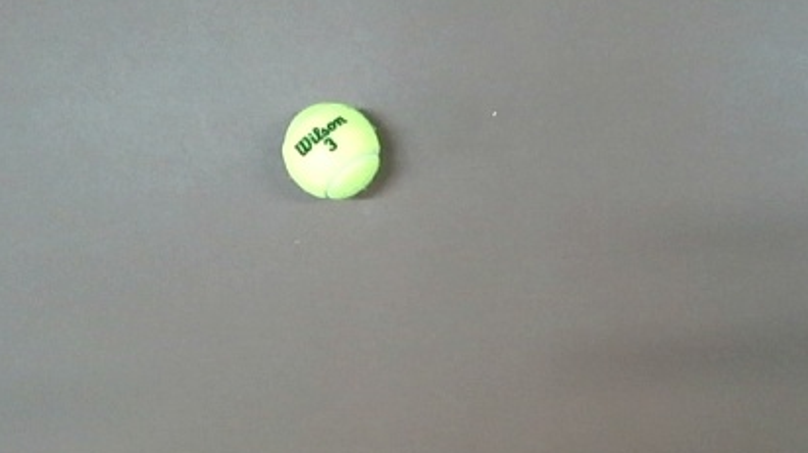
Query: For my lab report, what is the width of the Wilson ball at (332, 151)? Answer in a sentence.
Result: The width across the Wilson ball at (332, 151) works out to 6.6 cm.
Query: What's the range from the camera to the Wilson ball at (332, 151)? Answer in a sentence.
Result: The scene depth at the Wilson ball at (332, 151) is 52.3 cm.
